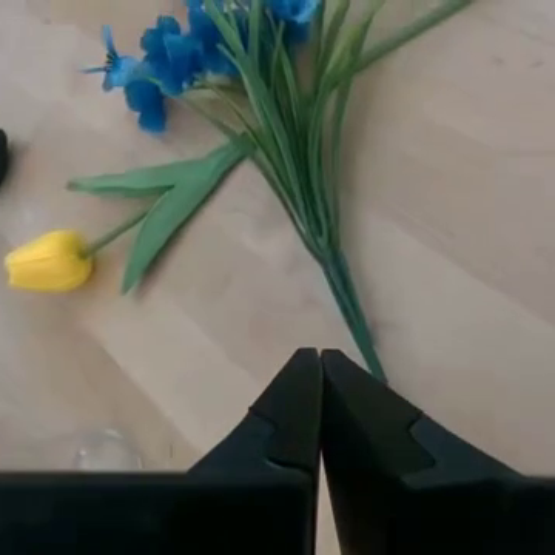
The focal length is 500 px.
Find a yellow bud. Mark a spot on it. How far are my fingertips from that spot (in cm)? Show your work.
Where the fingertips would meet: at (323, 365), depth ~ 10.9 cm
Yellow bud: at (48, 267), depth ~ 26.6 cm
Ahead = object depth - fingertip depth = 26.6 - 10.9 = 15.7 cm
Right of the fingertips ~ -13.2 cm
Down from the fingertips ~ -2.6 cm
Straight-line distance = sqrt(ahead**2 + right**2 + down**2) = sqrt(15.7**2 + (-13.2)**2 + (-2.6)**2) = 20.7 cm
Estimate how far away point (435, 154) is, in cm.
21.5
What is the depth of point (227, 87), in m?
0.258
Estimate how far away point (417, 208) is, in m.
0.215
